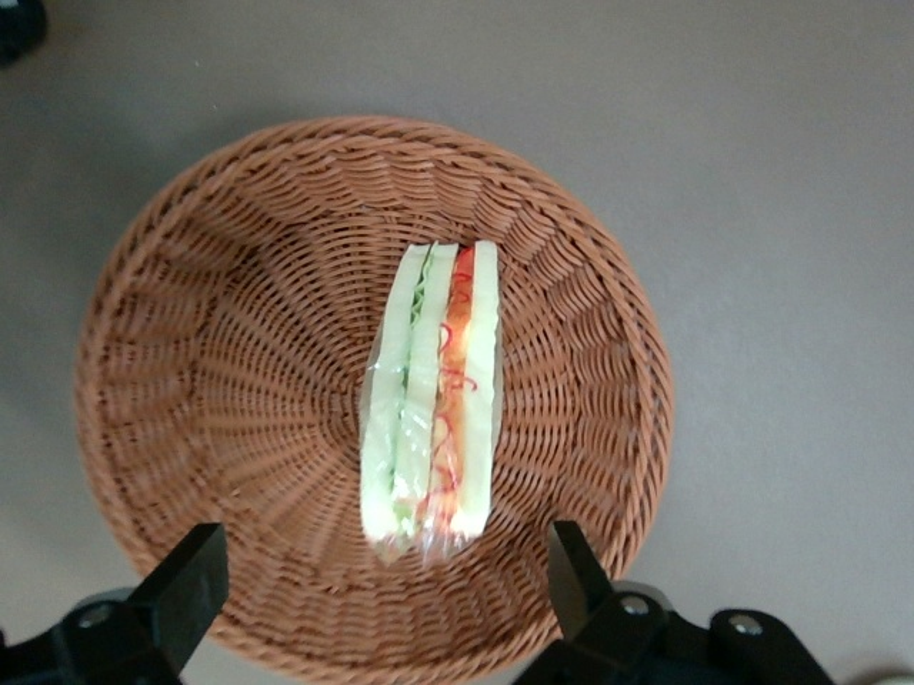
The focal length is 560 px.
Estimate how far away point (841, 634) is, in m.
0.333
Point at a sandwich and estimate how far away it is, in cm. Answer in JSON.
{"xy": [432, 407], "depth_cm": 23.5}
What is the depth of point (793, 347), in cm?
30.8
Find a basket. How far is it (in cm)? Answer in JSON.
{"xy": [213, 357], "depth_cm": 30.1}
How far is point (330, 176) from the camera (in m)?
0.261
